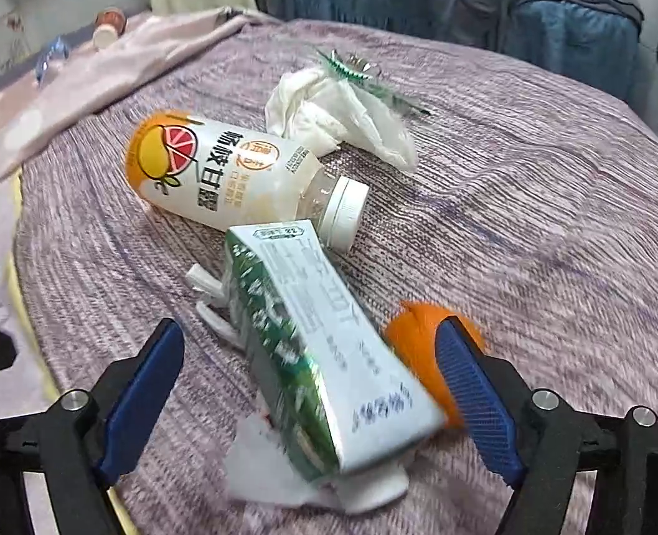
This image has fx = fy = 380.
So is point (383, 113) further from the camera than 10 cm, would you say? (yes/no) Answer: yes
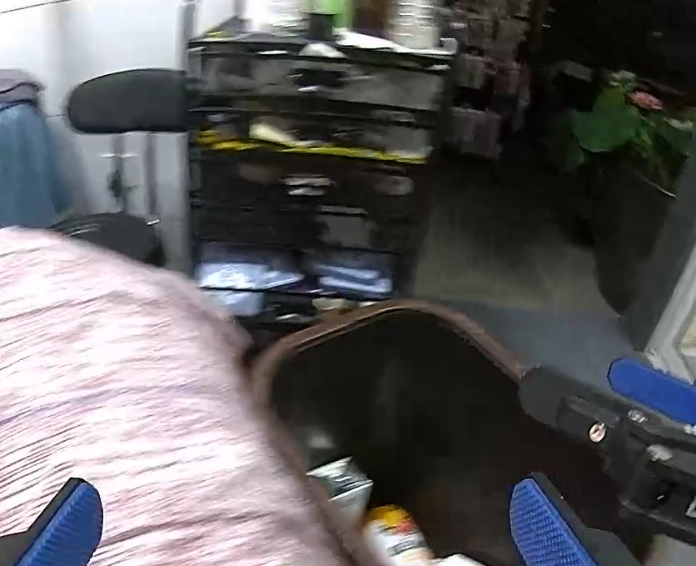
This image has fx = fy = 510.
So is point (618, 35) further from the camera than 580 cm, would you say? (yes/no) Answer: no
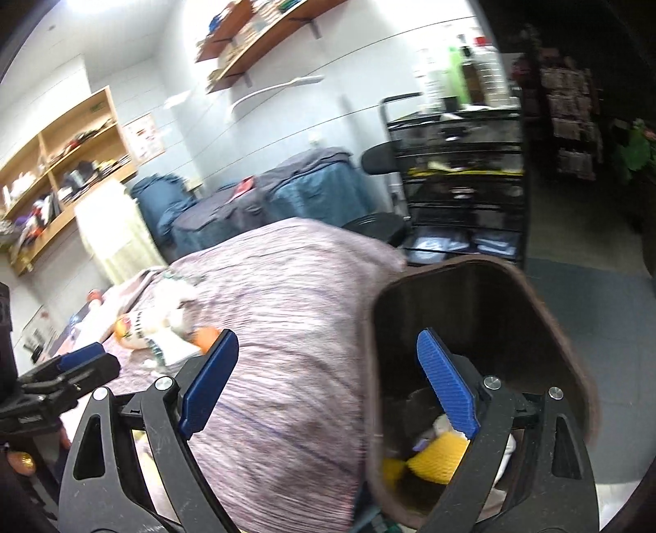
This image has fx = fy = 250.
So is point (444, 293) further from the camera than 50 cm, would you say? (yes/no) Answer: no
